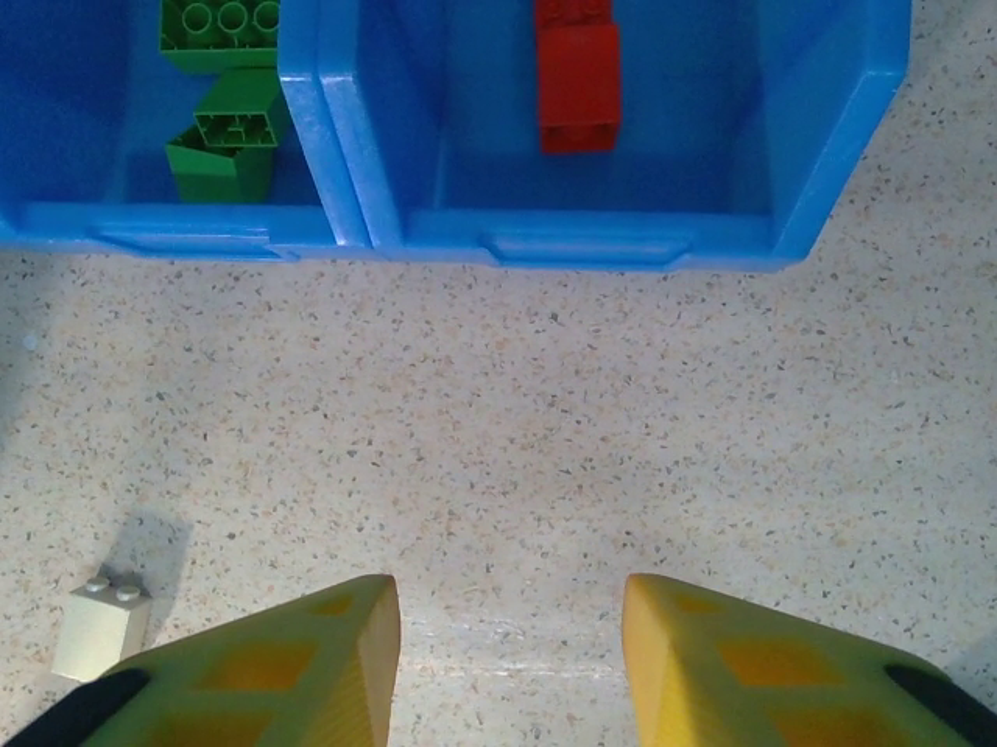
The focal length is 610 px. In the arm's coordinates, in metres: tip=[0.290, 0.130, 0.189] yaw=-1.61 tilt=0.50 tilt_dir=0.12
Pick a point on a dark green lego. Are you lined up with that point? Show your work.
Dark green lego: at (206, 35)
Going straight down, the gripper lands at: (543, 471)
Offset right in the picture ≈ -0.141 m
Offset up in the picture ≈ 0.190 m
Picture right, in the arm's axes = (cos(yaw), sin(yaw)) = (cos(-1.61), sin(-1.61)) = (-0.039, -0.999)
Picture up, in the arm's axes = (-sin(yaw), cos(yaw)) = (0.999, -0.039)
Move = offset right * picture right + offset up * picture up = -0.141 * (-0.039, -0.999) + 0.190 * (0.999, -0.039) = (0.195, 0.133) m
New position = tip + move = (0.290, 0.130) + (0.195, 0.133) = (0.485, 0.263) m
Length of the move = sqrt(0.195^2 + 0.133^2) = 0.236 m
Lined up (within 0.02 m)? 0.236 >= 0.02, so no
